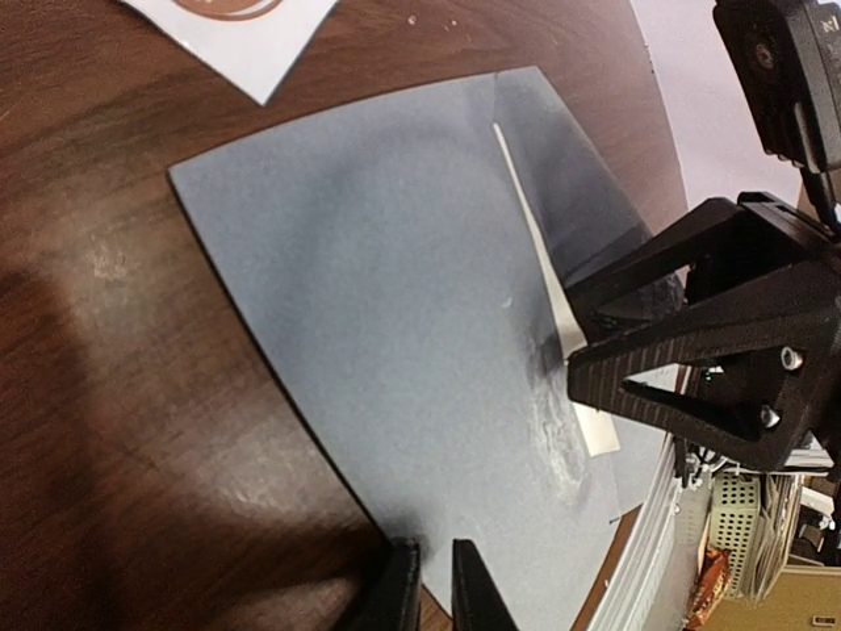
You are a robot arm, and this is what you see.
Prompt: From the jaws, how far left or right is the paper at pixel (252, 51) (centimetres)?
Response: 3.5 centimetres left.

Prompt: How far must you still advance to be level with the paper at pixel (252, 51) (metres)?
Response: 0.020 metres.

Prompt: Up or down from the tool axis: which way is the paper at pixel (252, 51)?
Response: Up.

